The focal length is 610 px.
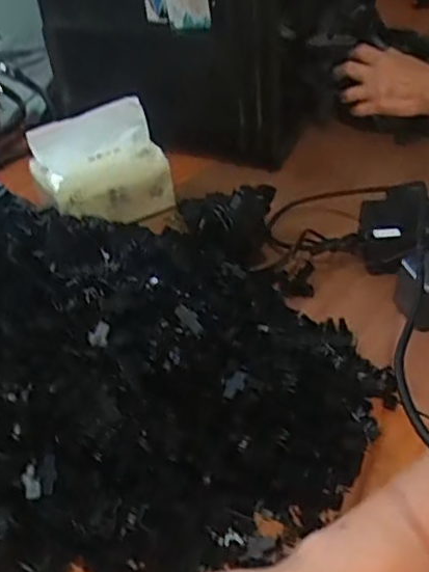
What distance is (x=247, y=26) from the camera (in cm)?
70.9

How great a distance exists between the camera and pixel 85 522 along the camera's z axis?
0.39 metres

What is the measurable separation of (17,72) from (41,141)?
303mm

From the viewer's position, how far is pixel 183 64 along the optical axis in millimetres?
770

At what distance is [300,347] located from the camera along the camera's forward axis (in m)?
0.51

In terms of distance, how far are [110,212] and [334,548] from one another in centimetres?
47.3

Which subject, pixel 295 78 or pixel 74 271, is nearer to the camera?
pixel 74 271

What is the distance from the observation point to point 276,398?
0.45 m

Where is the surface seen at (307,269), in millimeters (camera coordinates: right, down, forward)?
(96, -17, 621)

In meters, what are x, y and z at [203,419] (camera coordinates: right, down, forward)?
(-0.008, 0.090, 0.407)

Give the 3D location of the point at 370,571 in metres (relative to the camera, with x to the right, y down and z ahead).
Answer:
(0.077, 0.142, 0.292)

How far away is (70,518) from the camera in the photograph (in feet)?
1.29

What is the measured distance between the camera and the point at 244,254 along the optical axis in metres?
0.62

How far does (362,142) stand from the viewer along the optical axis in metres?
0.92

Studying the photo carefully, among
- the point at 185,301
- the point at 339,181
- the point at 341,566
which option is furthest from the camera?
the point at 339,181

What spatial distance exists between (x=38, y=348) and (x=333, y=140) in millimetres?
660

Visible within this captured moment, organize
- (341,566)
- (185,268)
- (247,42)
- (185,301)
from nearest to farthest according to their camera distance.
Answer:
1. (341,566)
2. (185,301)
3. (185,268)
4. (247,42)

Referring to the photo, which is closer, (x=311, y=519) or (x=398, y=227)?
(x=311, y=519)

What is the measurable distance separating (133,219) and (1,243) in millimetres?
266

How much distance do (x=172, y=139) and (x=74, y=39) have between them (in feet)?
0.56

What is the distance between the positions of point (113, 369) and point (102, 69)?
0.54 m

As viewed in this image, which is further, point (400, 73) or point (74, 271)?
point (400, 73)

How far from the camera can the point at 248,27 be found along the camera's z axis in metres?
0.71
